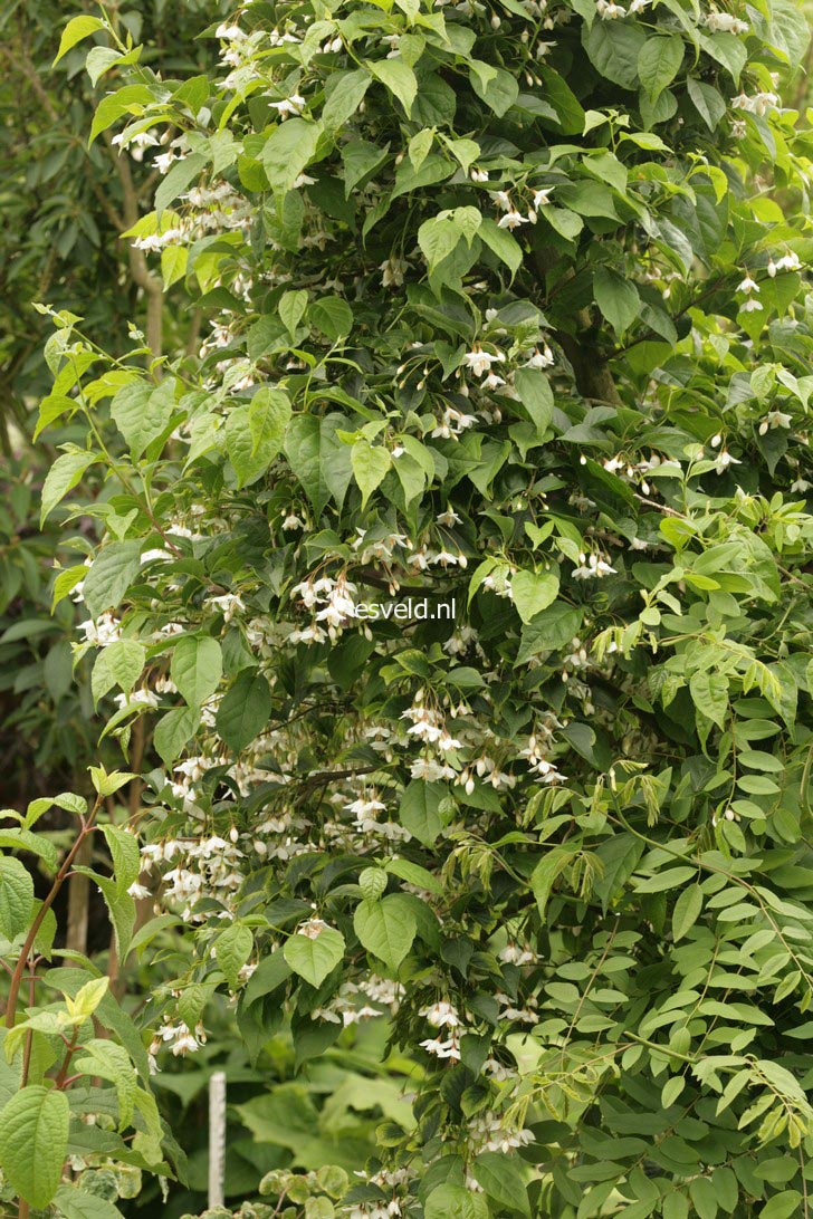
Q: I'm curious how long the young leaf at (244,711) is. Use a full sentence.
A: At full length, the young leaf at (244,711) measures close to 8 centimetres.
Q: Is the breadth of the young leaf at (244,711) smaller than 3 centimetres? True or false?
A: False.
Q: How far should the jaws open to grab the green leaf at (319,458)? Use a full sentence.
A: Edge to edge, the green leaf at (319,458) spans 6 centimetres.
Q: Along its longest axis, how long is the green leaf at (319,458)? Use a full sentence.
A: Physically, the green leaf at (319,458) is about 9 centimetres in length.
